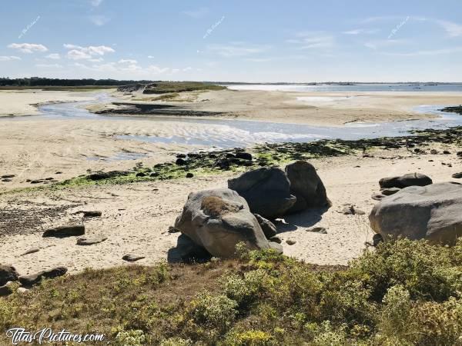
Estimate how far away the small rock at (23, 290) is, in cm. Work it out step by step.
Edge pixels: (16, 289), (28, 291)
Actual span ≈ 32.8 cm
Apparent span = sqrt((28 - 16)^2 + (291 - 289)^2) = 12 px
Focal length ≈ 410 px
Depth = focal length * actual span / apparent span = 410 * 32.8 / 12 = 1120.7 cm
